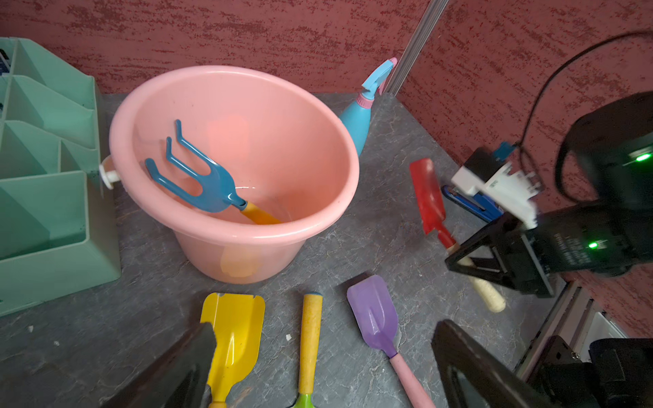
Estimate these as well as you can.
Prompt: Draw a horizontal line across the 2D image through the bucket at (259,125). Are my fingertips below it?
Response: yes

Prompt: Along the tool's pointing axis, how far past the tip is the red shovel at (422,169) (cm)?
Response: 22.5

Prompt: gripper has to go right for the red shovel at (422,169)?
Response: yes

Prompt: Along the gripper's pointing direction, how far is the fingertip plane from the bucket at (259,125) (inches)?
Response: 10.1

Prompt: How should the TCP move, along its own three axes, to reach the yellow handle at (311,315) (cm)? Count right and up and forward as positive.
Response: [-1.5, -16.2, 13.6]

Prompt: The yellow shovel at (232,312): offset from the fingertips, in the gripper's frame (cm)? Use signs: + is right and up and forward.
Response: [-11.1, -15.1, 13.1]

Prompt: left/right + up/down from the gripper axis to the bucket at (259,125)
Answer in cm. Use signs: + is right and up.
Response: [-8.6, 3.6]

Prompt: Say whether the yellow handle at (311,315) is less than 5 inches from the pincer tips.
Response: no

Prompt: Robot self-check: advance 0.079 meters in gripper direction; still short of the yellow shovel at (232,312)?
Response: yes

